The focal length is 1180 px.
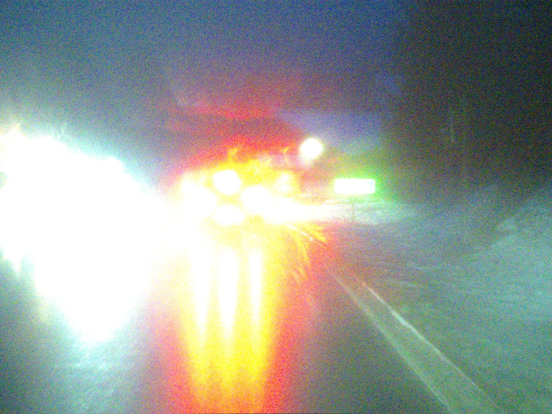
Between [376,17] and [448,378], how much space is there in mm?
23395

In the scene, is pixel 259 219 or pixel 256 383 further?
pixel 259 219

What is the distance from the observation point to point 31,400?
8.49m

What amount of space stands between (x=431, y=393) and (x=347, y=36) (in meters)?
23.7

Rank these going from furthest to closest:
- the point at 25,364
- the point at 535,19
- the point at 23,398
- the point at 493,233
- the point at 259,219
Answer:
the point at 259,219 > the point at 535,19 > the point at 493,233 > the point at 25,364 > the point at 23,398

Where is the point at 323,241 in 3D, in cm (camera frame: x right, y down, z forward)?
(127, 92, 3202)

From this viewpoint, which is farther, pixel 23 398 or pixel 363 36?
pixel 363 36

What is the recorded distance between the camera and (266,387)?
878 centimetres

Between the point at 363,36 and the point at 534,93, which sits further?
the point at 363,36

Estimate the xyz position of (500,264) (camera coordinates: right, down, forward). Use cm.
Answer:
(373, 95, 1966)

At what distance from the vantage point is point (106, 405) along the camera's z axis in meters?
8.11

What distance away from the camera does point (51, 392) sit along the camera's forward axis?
8674 millimetres

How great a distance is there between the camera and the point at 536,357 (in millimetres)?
10479

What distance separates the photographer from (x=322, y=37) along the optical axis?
31756 millimetres

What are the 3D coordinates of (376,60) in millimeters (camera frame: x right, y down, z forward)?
(2692, -3923, 31768)

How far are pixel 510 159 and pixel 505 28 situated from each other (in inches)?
121

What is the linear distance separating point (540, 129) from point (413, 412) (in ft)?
57.4

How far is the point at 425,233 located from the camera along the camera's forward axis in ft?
106

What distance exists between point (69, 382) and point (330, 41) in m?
23.5

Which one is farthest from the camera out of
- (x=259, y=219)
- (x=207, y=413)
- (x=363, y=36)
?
(x=363, y=36)

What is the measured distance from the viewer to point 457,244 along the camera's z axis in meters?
26.2

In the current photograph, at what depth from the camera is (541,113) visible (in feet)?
79.5

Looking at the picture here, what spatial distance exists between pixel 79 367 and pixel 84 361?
26.1 inches
